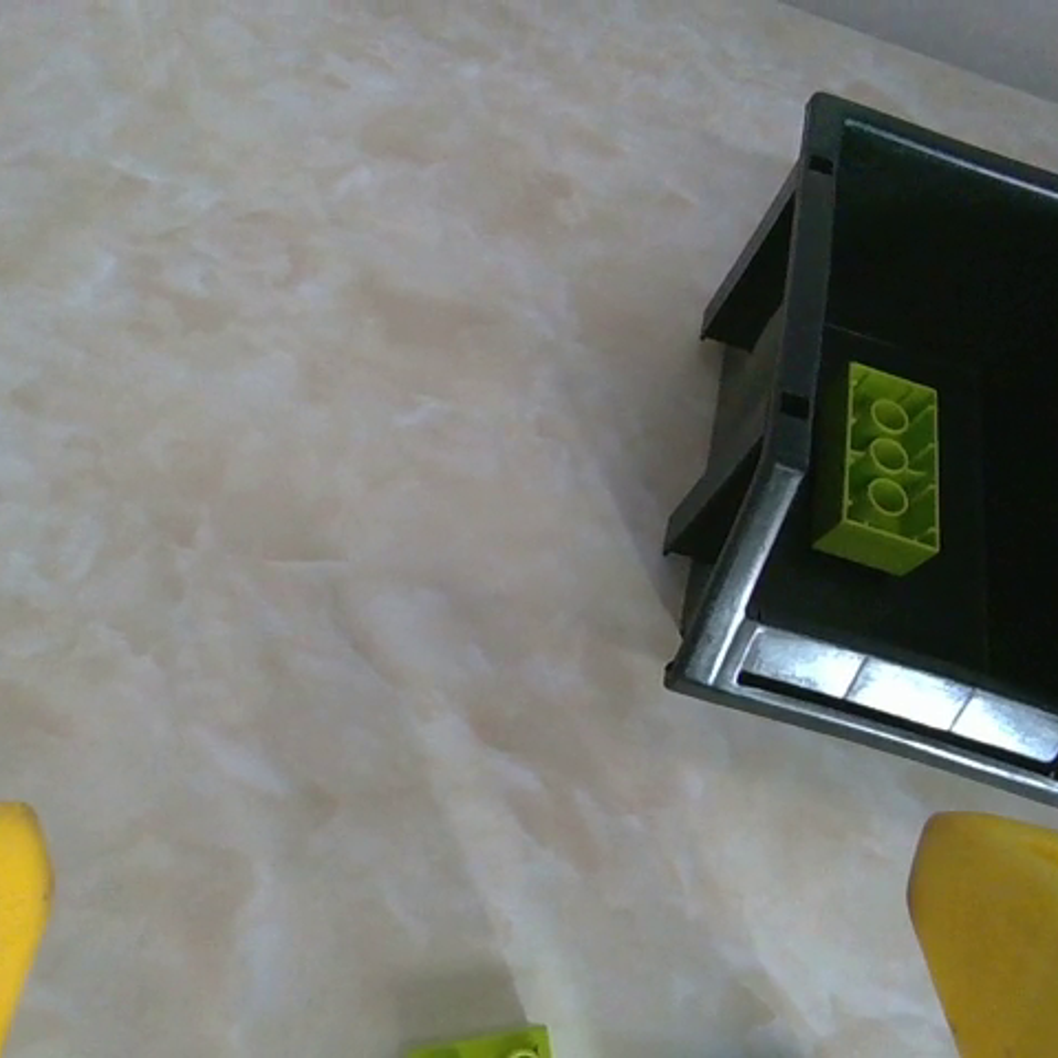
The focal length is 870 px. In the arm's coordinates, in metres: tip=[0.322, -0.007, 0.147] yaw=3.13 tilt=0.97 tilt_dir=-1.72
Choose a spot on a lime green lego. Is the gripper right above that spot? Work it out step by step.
Lime green lego: pixel (876, 479)
Going straight down, the gripper lands at: (363, 938)
Error right in the image ≈ 0.147 m
Error up in the image ≈ 0.130 m
Image right, in the arm's axes = (cos(yaw), sin(yaw)) = (cos(3.13), sin(3.13)) = (-1.000, 0.012)
Image up, in the arm's axes = (-sin(yaw), cos(yaw)) = (-0.012, -1.000)
Move = error right · image right + error up · image up = 0.147 · (-1.000, 0.012) + 0.130 · (-0.012, -1.000) = (-0.149, -0.128) m
New position = tip + move = (0.322, -0.007) + (-0.149, -0.128) = (0.173, -0.135) m
Length of the move = √((-0.149)² + (-0.128)²) = 0.196 m
Lined up (within 0.02 m)? 0.196 ≥ 0.02, so no
